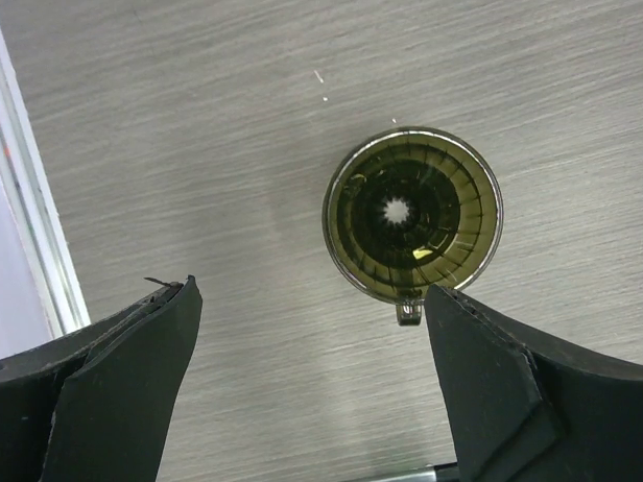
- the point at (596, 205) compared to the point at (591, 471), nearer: The point at (591, 471).
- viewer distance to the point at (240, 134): 0.324 metres.
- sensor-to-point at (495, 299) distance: 0.324 metres.
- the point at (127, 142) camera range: 0.333 metres.
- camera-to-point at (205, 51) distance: 0.320 metres.
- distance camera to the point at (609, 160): 0.304 metres.
